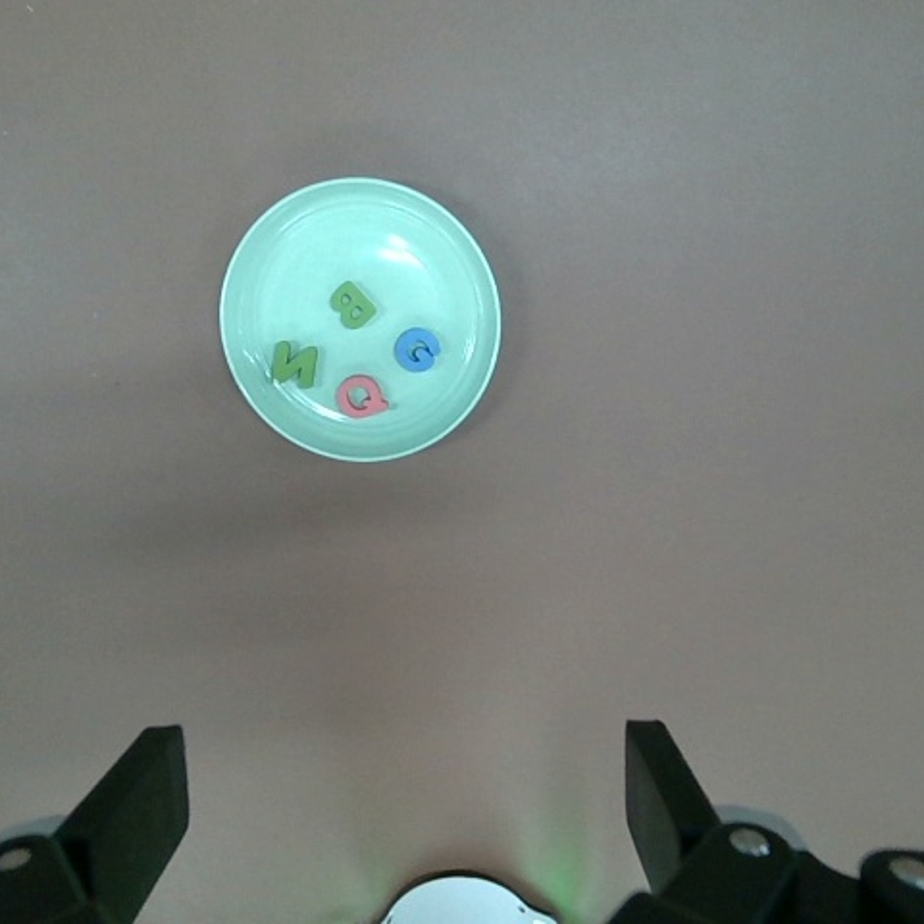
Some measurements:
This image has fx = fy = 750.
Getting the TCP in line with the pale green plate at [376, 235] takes 4 centimetres to the left and 18 centimetres up.
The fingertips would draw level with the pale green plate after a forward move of 39 centimetres.
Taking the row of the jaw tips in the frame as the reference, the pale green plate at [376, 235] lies above it.
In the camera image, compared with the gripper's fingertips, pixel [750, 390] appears higher.
